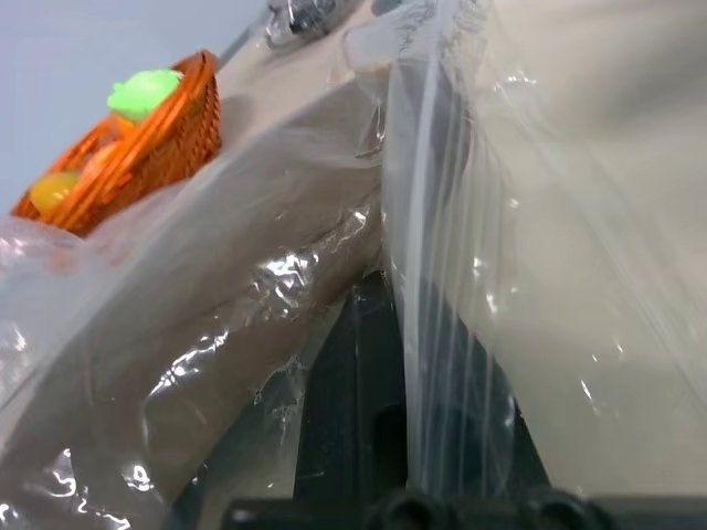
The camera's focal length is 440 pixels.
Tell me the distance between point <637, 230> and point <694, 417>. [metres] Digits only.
0.055
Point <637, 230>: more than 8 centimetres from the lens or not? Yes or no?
yes
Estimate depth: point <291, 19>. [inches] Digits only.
17.8
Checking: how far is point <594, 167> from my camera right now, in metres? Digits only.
0.149
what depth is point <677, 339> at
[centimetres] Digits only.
10.5
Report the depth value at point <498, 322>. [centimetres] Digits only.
11.9
